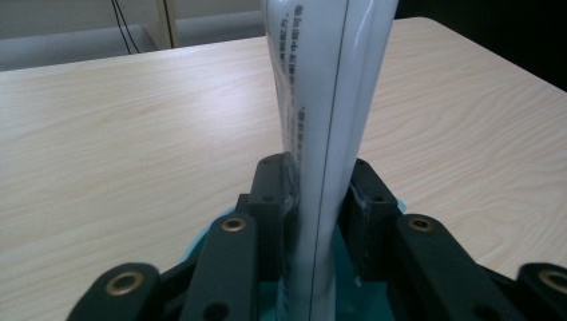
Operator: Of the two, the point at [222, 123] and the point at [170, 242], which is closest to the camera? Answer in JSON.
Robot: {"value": "point at [170, 242]"}
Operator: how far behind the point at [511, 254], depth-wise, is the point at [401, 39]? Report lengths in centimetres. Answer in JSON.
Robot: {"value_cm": 24.0}
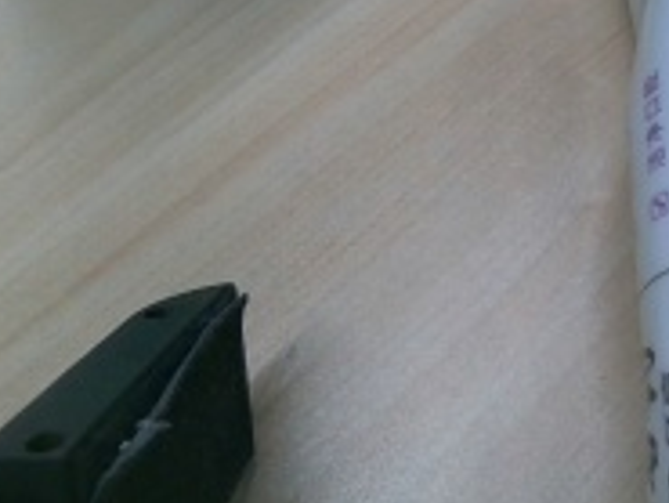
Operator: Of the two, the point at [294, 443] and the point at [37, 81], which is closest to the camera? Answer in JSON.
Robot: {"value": "point at [294, 443]"}
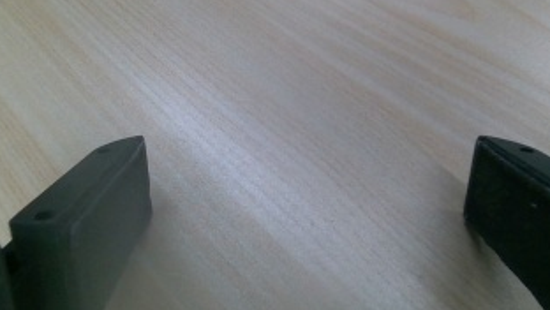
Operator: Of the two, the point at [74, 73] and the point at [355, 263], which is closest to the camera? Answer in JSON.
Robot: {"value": "point at [355, 263]"}
